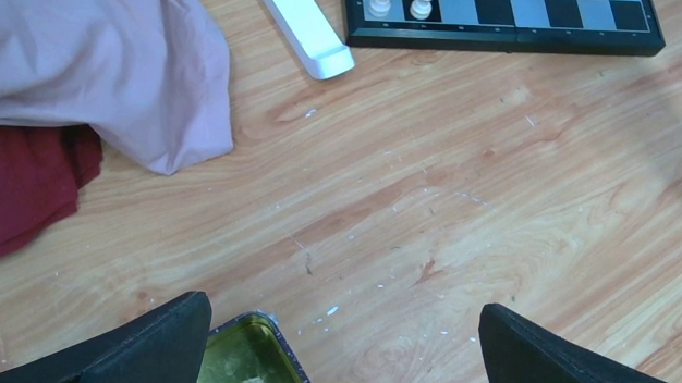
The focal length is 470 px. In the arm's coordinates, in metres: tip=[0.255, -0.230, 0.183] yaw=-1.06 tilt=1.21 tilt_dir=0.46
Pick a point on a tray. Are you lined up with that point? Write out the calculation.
Tray: at (281, 381)
Going straight down, the gripper lands at: (311, 360)
Gap right in the picture: about -0.019 m
Gap up in the picture: about -0.013 m
Picture right, in the arm's axes = (cos(yaw), sin(yaw)) = (cos(-1.06), sin(-1.06)) = (0.489, -0.872)
Picture up, in the arm's axes = (-sin(yaw), cos(yaw)) = (0.872, 0.489)
Move = gap right * picture right + gap up * picture up = -0.019 * (0.489, -0.872) + (-0.013) * (0.872, 0.489) = (-0.021, 0.010) m
New position = tip + move = (0.255, -0.230) + (-0.021, 0.010) = (0.234, -0.220) m
Distance to move = sqrt((-0.021)^2 + 0.010^2) = 0.023 m
Lined up (within 0.02 m)? 0.023 >= 0.02, so no
